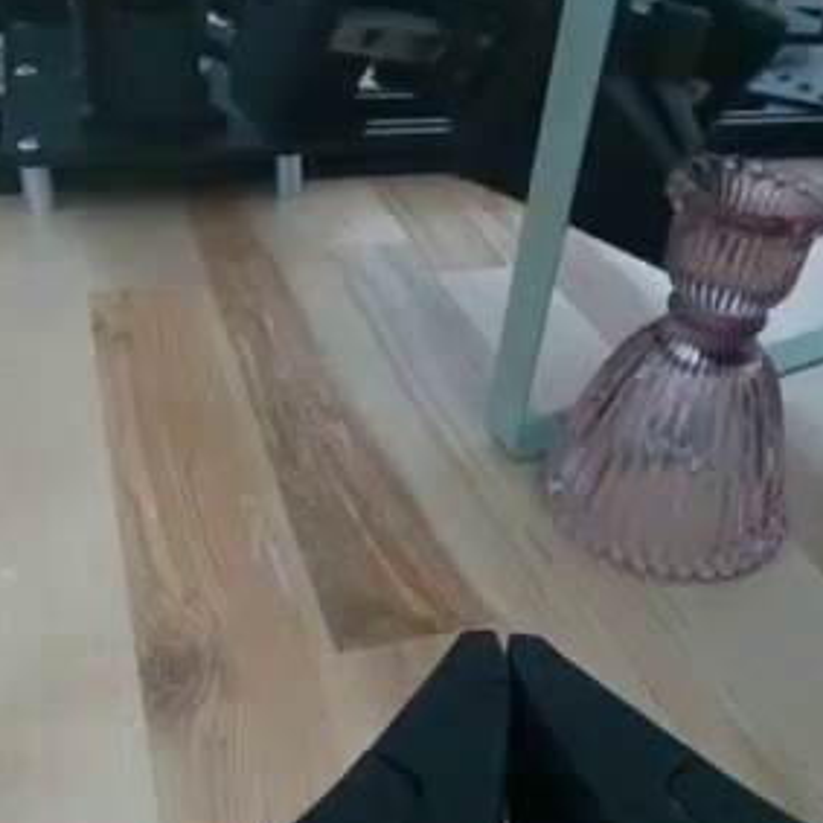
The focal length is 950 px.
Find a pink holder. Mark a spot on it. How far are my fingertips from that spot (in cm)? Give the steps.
Where the fingertips would meet: at (507, 674), depth ≈ 10.9 cm
Pink holder: at (690, 376), depth ≈ 24.1 cm
Ahead = object depth - fingertip depth = 24.1 - 10.9 = 13.2 cm
Right of the fingertips ≈ 5.9 cm
Down from the fingertips ≈ -5.3 cm
Total distance = √(ahead² + right² + down²) = √(13.2² + 5.9² + (-5.3)²) = 15.4 cm
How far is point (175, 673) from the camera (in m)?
0.20
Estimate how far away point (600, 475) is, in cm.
25.0
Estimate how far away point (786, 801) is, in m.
0.19
